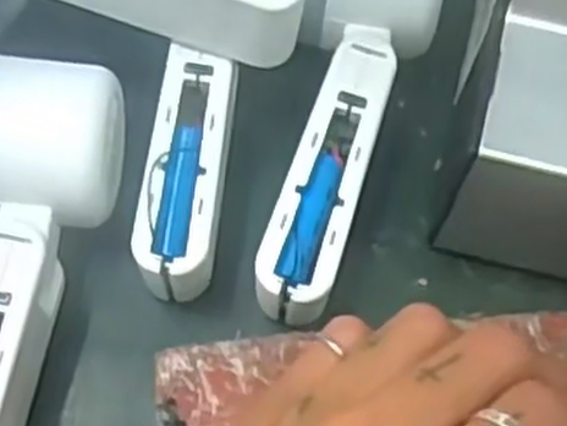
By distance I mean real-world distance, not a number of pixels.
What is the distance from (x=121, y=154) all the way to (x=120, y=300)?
0.178 ft

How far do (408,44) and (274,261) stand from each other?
0.104m

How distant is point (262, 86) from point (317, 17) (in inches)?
1.43

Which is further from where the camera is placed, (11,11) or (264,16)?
(11,11)

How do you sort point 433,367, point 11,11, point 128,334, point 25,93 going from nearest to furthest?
point 433,367 → point 25,93 → point 128,334 → point 11,11

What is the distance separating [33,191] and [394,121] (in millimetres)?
148

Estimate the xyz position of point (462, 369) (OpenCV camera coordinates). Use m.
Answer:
(0.047, 0.041, 0.249)

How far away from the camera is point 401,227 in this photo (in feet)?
1.227

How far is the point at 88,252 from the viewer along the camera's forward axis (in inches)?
14.13

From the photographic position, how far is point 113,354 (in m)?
0.344

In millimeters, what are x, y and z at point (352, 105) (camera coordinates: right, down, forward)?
(25, -38, 345)

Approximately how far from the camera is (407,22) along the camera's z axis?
14.33 inches

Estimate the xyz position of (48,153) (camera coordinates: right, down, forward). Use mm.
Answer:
(-78, -19, 320)

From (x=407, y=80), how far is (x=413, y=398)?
7.34 inches

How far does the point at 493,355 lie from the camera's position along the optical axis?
0.253m

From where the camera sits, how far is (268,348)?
306 millimetres

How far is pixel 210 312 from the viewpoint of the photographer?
1.162 feet

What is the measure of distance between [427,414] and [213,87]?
15.5 centimetres

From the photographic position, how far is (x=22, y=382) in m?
0.306

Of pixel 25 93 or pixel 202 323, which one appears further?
pixel 202 323

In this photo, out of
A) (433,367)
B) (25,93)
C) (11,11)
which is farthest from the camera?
(11,11)

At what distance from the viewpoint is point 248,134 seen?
380mm

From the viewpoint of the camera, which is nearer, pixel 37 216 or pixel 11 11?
pixel 37 216
